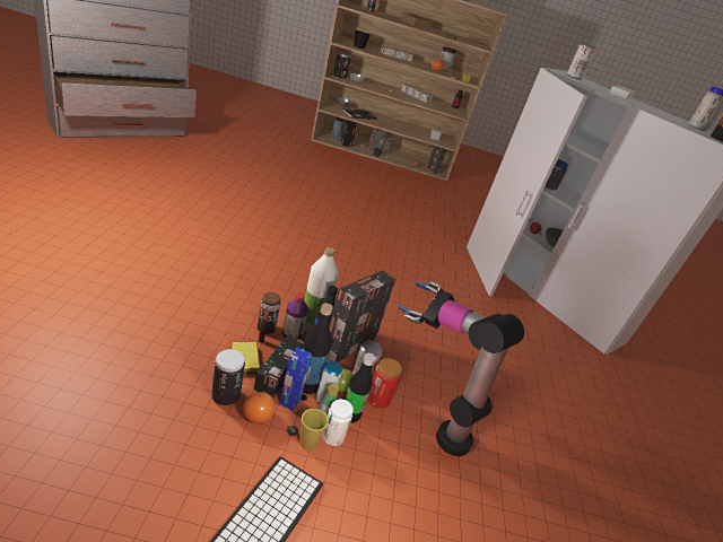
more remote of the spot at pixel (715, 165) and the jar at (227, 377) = spot at pixel (715, 165)
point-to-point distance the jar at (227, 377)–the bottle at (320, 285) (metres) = 0.42
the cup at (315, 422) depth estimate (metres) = 1.32
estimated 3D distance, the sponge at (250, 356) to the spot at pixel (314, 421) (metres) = 0.31
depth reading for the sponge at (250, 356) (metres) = 1.50
